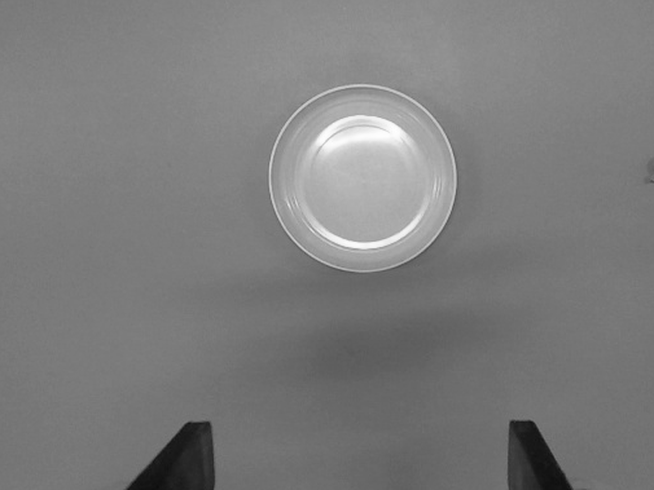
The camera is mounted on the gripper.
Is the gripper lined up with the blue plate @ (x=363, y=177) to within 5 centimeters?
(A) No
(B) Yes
(A)
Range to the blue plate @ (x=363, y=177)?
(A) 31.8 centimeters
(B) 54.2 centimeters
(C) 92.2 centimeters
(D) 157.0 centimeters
(B)
